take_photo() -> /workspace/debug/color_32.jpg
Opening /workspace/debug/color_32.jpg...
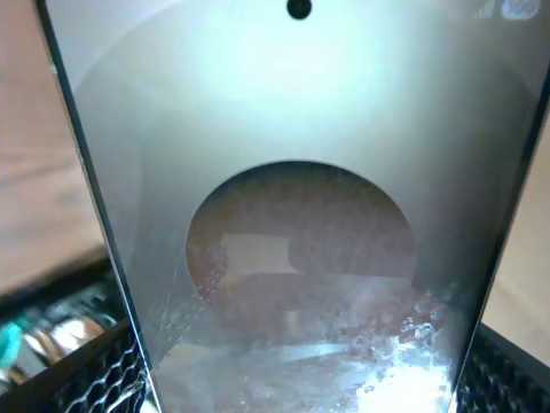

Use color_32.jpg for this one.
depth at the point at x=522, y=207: 30.9 inches.
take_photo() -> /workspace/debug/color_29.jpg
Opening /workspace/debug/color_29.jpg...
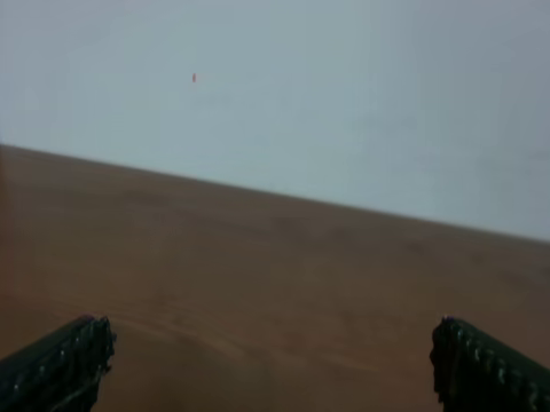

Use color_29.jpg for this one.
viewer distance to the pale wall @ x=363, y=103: 22.0 inches.
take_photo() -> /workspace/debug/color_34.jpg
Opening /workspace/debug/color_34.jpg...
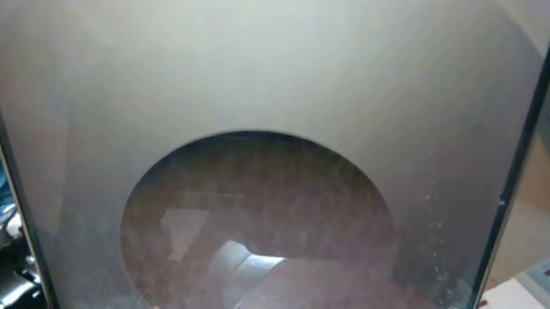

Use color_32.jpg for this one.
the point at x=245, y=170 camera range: 2.8 inches.
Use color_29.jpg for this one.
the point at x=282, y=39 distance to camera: 21.0 inches.
